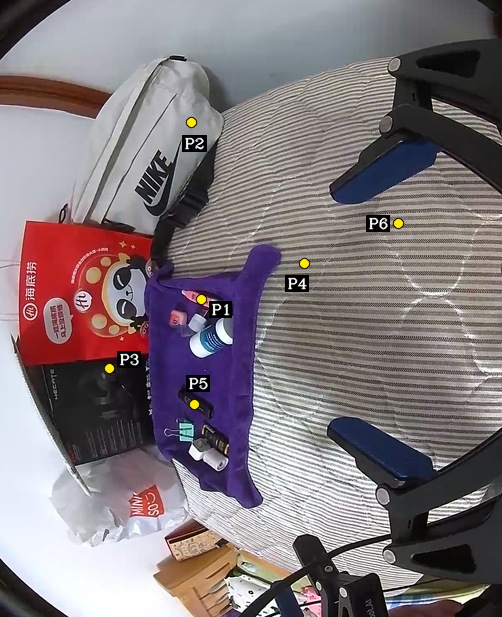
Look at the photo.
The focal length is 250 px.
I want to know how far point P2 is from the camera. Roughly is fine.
About 32 centimeters.
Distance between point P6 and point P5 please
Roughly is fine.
~39 centimeters
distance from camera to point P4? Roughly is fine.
Estimated at 28 centimeters.
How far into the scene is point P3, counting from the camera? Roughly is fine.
Approximately 41 centimeters.
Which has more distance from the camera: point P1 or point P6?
Point P1 sits farther back.
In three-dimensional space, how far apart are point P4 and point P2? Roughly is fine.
Straight line: 30 centimeters.
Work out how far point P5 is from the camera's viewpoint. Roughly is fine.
Roughly 39 centimeters from the viewpoint.
